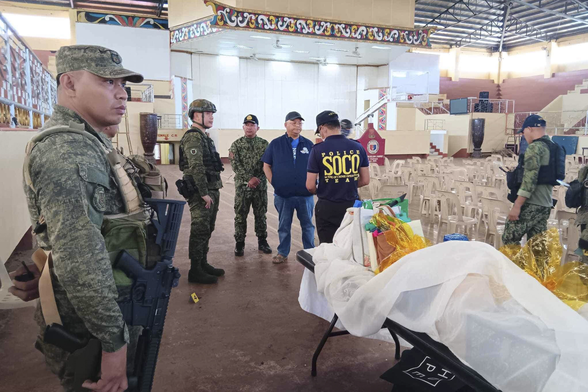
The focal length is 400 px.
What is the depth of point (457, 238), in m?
1.876
